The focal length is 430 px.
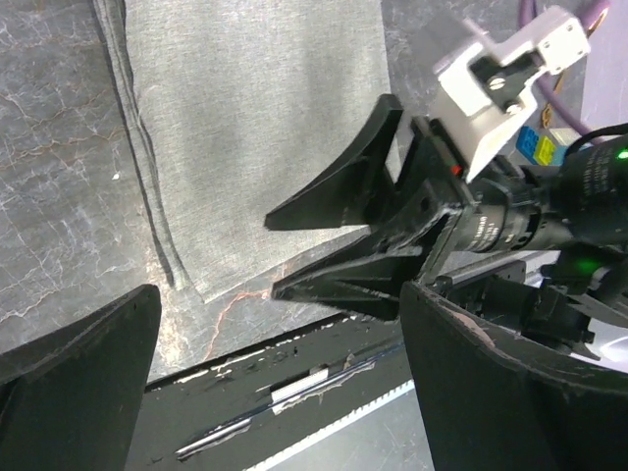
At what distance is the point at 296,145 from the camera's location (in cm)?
36.9

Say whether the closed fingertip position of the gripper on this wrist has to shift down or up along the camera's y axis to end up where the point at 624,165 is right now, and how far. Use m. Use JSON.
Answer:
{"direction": "up", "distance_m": 0.052}

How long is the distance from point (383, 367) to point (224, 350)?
0.212 m

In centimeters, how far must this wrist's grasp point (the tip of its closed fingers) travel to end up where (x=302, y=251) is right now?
24.4

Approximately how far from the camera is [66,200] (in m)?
0.264

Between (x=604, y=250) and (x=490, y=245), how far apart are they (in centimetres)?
7.3

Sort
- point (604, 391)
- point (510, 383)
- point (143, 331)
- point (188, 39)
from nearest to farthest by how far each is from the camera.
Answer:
point (604, 391)
point (510, 383)
point (143, 331)
point (188, 39)

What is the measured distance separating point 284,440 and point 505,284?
0.349 metres

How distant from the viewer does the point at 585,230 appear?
0.235 m

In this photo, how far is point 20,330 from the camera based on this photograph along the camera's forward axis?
0.259 meters

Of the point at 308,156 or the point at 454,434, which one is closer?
the point at 454,434

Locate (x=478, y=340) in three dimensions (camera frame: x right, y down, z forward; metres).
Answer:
(0.035, 0.023, 0.094)

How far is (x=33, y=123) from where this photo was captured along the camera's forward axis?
0.806ft

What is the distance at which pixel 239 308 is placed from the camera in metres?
0.363

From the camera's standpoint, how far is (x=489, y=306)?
574 mm

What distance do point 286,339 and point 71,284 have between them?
0.649 ft

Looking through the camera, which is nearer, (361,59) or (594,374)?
(594,374)

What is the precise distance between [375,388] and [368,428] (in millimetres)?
51

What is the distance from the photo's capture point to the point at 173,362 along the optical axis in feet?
1.086

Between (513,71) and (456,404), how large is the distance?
149 millimetres

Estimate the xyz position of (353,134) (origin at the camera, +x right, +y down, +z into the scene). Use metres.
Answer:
(0.037, -0.096, 0.408)

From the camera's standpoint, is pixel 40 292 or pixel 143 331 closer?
pixel 143 331

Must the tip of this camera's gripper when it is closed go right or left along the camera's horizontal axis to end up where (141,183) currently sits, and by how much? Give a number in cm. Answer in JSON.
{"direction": "left", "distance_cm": 11.0}

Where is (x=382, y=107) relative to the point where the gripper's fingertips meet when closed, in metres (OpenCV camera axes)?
(0.054, -0.098, 0.118)

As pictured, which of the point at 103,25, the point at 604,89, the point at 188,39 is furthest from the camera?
the point at 604,89

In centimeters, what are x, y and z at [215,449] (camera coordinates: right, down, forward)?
(-8.7, 18.8, 36.5)

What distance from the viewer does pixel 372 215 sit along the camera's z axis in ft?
1.020
